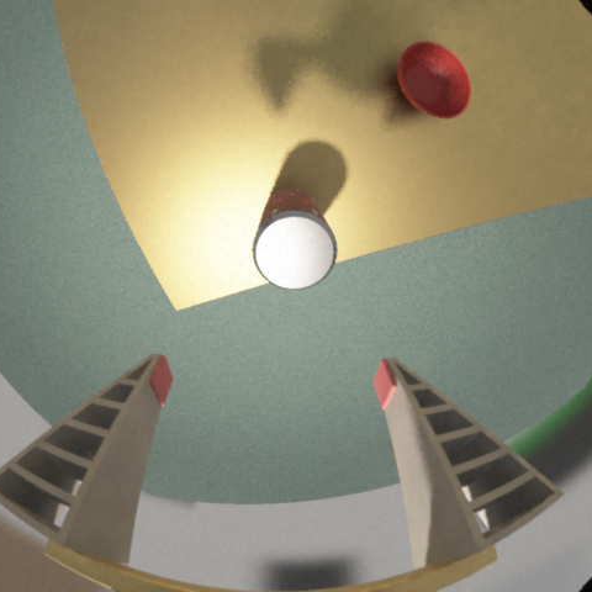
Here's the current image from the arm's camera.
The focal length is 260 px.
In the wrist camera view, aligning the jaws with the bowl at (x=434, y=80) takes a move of 18.6 cm to the right and 19.4 cm up.
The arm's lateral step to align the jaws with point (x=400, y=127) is 14.2 cm to the right.
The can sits 11.6 cm from the gripper's fingertips.
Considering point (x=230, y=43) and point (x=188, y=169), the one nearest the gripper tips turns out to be point (x=188, y=169).
